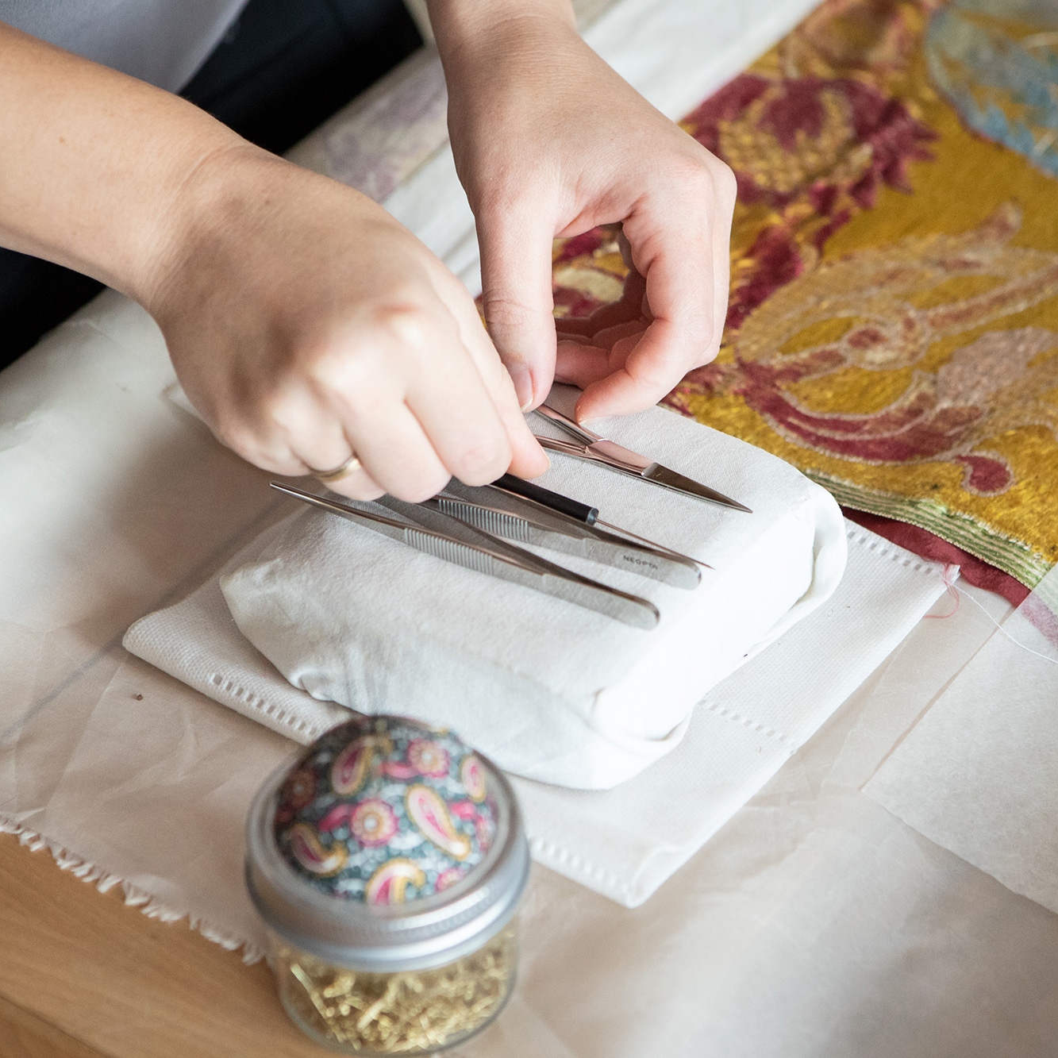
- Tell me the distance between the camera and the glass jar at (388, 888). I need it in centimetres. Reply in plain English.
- The range from the camera to the glass jar at (388, 888) is 39.6cm.
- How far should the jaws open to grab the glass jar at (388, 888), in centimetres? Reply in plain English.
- The real width of the glass jar at (388, 888) is roughly 6.7cm.
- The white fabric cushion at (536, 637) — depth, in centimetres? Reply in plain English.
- In this image, the depth of the white fabric cushion at (536, 637) is roughly 47.4cm.
